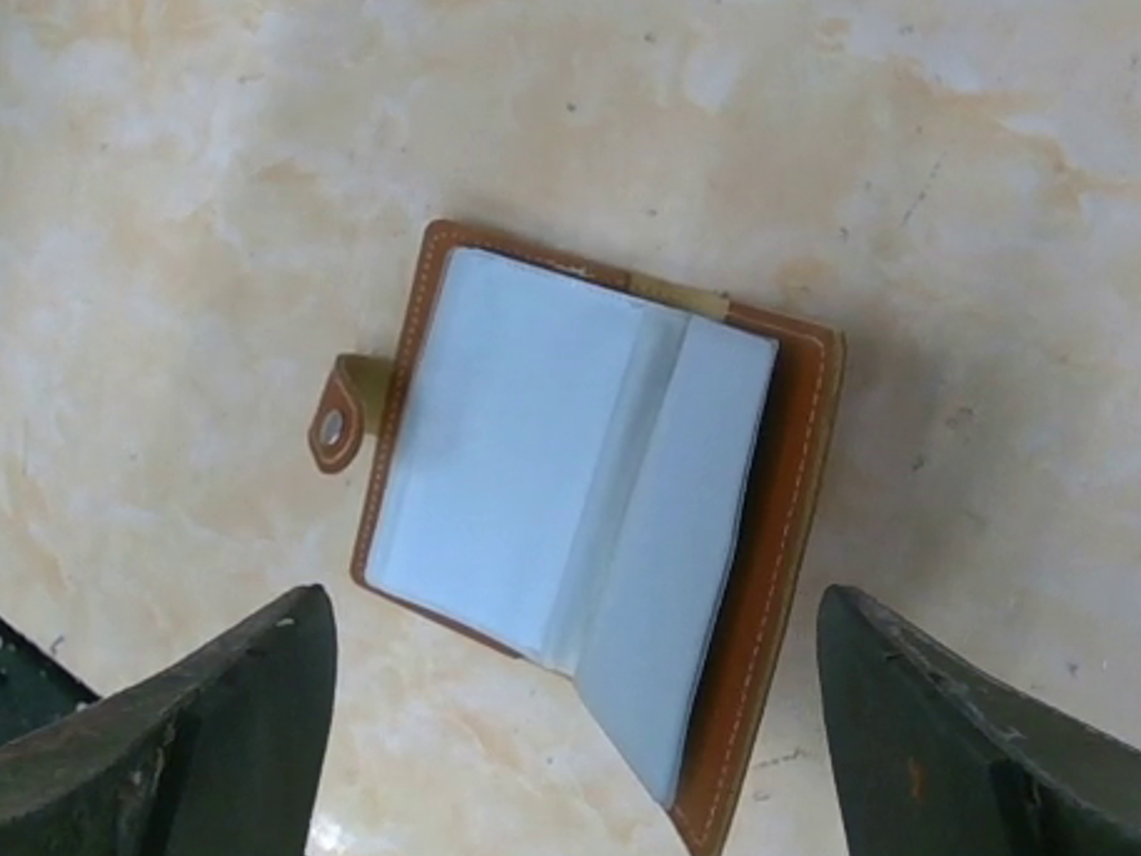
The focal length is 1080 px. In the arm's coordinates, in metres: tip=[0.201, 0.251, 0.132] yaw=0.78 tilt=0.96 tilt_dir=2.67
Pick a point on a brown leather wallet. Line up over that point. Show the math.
Brown leather wallet: at (365, 388)
Spot straight below the gripper: (754, 562)
Offset right in the image ≈ -0.111 m
Offset up in the image ≈ 0.042 m
Image right, in the arm's axes = (cos(yaw), sin(yaw)) = (cos(0.78), sin(0.78)) = (0.711, 0.703)
Image up, in the arm's axes = (-sin(yaw), cos(yaw)) = (-0.703, 0.711)
Move = offset right * image right + offset up * image up = -0.111 * (0.711, 0.703) + 0.042 * (-0.703, 0.711) = (-0.108, -0.048) m
Target = tip + move = (0.201, 0.251) + (-0.108, -0.048) = (0.093, 0.203) m
Length of the move = sqrt((-0.108)^2 + (-0.048)^2) = 0.118 m
Already lined up (within 0.02 m)? 0.118 >= 0.02, so no
